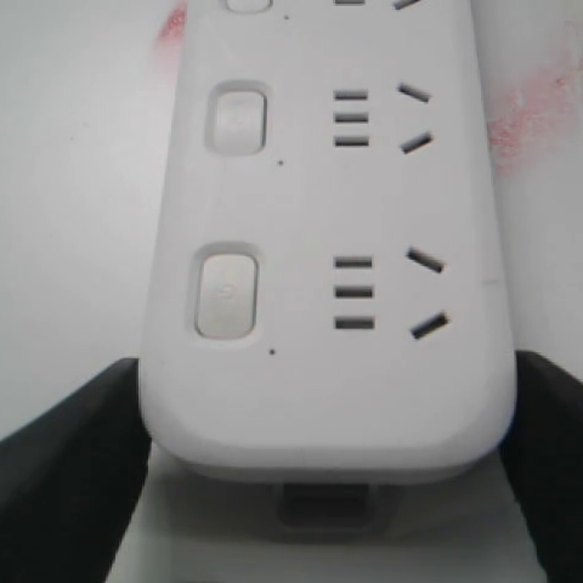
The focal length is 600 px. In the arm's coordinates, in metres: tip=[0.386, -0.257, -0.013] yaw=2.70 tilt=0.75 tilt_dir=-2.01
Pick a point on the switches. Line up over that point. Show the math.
Switches: pixel (227, 292)
Spot straight below the gripper: (327, 432)
Gap right in the image ≈ -0.019 m
Gap up in the image ≈ 0.021 m
Image right, in the arm's axes = (cos(yaw), sin(yaw)) = (cos(2.70), sin(2.70)) = (-0.904, 0.427)
Image up, in the arm's axes = (-sin(yaw), cos(yaw)) = (-0.427, -0.904)
Move = gap right · image right + gap up · image up = -0.019 · (-0.904, 0.427) + 0.021 · (-0.427, -0.904) = (0.008, -0.027) m
New position = tip + move = (0.386, -0.257) + (0.008, -0.027) = (0.394, -0.284) m
Length of the move = √(0.008² + (-0.027)²) = 0.028 m
Lined up to begin with (within 0.02 m)? 0.028 ≥ 0.02, so no
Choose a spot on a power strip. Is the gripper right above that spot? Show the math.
Power strip: pixel (323, 243)
Spot straight below the gripper: (327, 432)
Gap right in the image ≈ -0.002 m
Gap up in the image ≈ 0.030 m
Image right, in the arm's axes = (cos(yaw), sin(yaw)) = (cos(2.70), sin(2.70)) = (-0.904, 0.427)
Image up, in the arm's axes = (-sin(yaw), cos(yaw)) = (-0.427, -0.904)
Move = gap right · image right + gap up · image up = -0.002 · (-0.904, 0.427) + 0.030 · (-0.427, -0.904) = (-0.011, -0.028) m
New position = tip + move = (0.386, -0.257) + (-0.011, -0.028) = (0.375, -0.285) m
Length of the move = √((-0.011)² + (-0.028)²) = 0.030 m
Lined up (within 0.02 m)? 0.030 ≥ 0.02, so no
